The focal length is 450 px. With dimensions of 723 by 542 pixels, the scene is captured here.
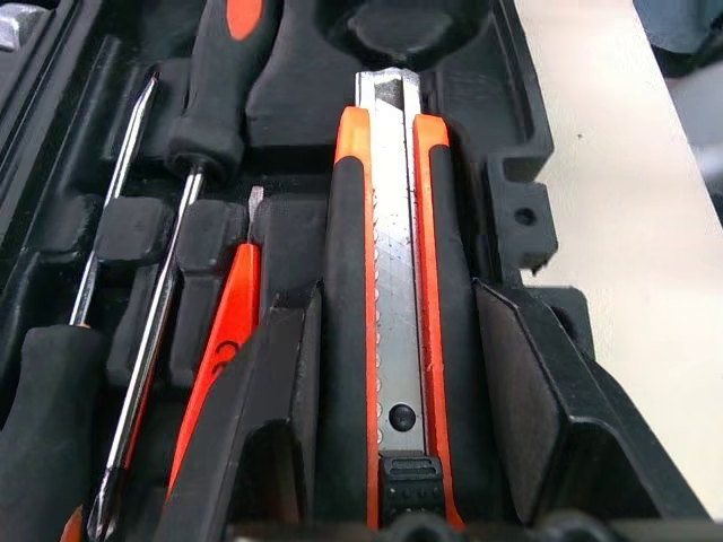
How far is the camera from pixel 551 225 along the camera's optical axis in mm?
104

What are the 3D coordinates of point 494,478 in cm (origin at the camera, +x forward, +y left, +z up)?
(7.7, -2.3, -3.5)

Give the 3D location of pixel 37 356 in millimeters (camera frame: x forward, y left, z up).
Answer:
(101, 74, -19)

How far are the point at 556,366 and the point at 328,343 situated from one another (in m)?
0.040

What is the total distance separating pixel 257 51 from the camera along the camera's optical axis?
0.144m

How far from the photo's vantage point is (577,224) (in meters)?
0.133

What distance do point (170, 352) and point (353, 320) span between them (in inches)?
2.00

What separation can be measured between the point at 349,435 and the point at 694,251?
4.52 inches

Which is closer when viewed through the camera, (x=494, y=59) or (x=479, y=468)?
(x=479, y=468)

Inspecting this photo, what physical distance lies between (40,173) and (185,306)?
0.206ft

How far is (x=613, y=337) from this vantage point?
0.385ft

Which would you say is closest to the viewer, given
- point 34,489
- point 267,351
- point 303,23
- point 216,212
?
point 267,351

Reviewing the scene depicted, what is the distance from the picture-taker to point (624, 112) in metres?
0.151

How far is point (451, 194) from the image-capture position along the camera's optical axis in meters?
0.101

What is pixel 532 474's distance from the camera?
0.211ft

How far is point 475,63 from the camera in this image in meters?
0.136

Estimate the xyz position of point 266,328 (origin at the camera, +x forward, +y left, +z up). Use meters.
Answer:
(0.073, 0.016, -0.009)

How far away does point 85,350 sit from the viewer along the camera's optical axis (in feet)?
0.339

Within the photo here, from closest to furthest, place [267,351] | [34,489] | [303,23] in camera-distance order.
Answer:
[267,351]
[34,489]
[303,23]

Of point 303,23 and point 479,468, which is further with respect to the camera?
point 303,23

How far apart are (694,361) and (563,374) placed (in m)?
0.078

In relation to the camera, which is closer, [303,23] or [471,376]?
[471,376]

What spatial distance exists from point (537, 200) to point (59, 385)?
0.386ft
